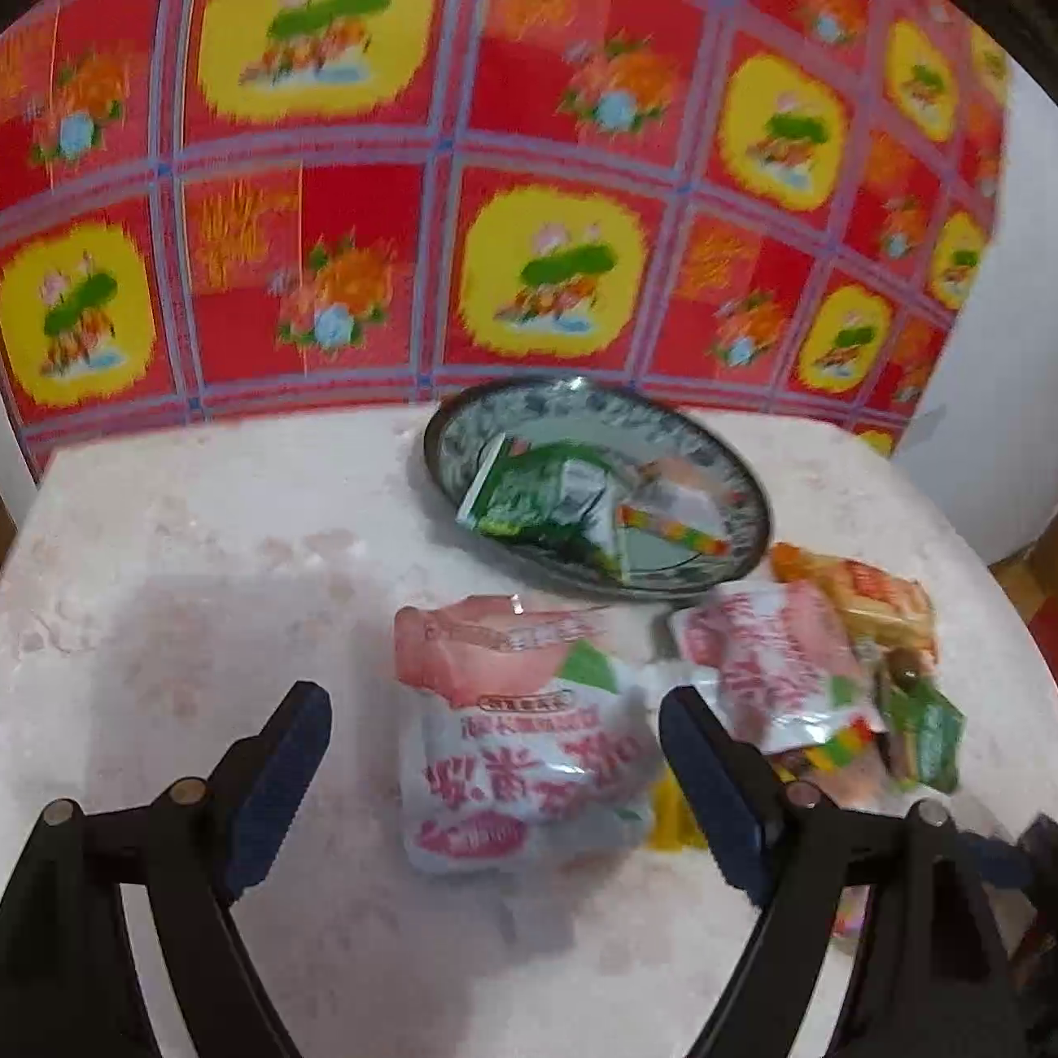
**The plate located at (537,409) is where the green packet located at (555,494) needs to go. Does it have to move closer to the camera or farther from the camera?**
Farther

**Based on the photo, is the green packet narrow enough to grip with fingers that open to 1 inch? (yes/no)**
No

